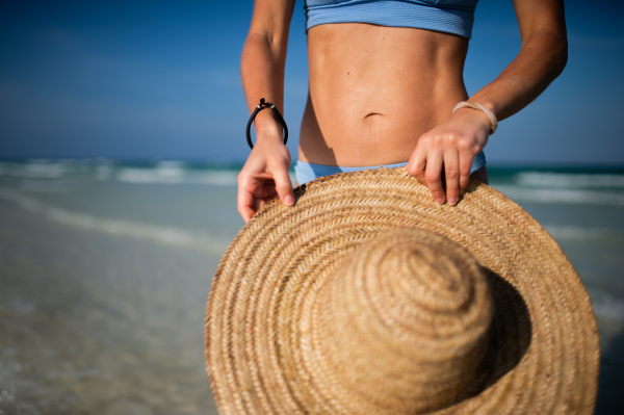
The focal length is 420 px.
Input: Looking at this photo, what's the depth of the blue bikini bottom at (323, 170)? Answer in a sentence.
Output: Seen from the camera, the blue bikini bottom at (323, 170) lies at a depth of 72.3 cm.
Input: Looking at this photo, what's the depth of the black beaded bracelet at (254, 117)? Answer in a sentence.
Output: Seen from the camera, the black beaded bracelet at (254, 117) lies at a depth of 64.9 cm.
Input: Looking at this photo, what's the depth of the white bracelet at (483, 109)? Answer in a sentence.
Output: Seen from the camera, the white bracelet at (483, 109) lies at a depth of 53.5 cm.
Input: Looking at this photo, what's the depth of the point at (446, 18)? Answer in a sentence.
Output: Seen from the camera, the point at (446, 18) lies at a depth of 64.4 cm.
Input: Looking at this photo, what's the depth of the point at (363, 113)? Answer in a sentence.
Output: Seen from the camera, the point at (363, 113) lies at a depth of 67.6 cm.
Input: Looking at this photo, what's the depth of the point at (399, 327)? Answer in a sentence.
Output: Seen from the camera, the point at (399, 327) lies at a depth of 45.0 cm.
